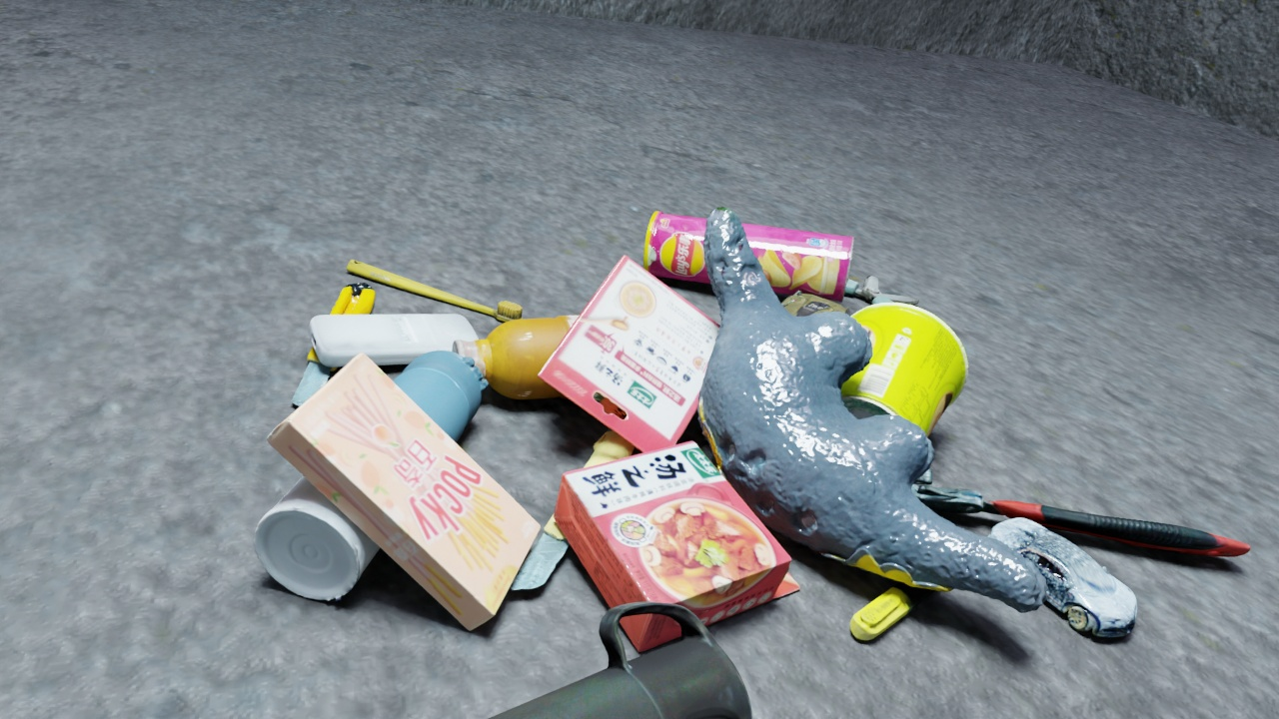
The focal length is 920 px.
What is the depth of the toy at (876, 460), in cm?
63.5
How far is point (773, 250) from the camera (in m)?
0.927
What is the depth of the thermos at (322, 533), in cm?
60.2
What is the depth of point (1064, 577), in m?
0.602
